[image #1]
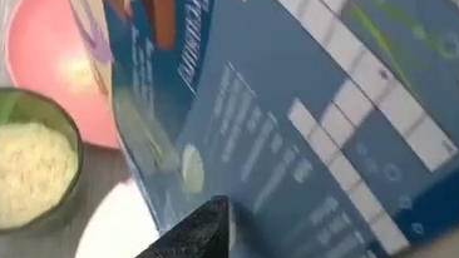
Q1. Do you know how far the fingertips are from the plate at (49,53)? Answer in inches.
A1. approx. 13.0 inches

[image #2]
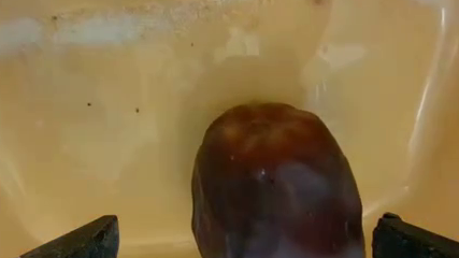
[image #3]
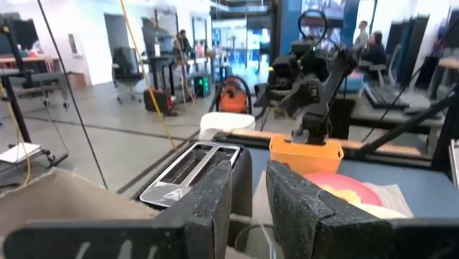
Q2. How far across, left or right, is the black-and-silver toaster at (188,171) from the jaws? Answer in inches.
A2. left by 2.9 inches

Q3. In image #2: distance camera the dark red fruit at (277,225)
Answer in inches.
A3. approx. 3.8 inches

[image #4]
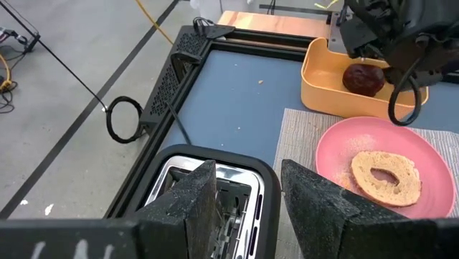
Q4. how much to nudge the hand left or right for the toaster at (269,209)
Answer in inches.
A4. right by 0.9 inches

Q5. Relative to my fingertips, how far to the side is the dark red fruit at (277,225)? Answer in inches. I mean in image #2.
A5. right by 0.3 inches

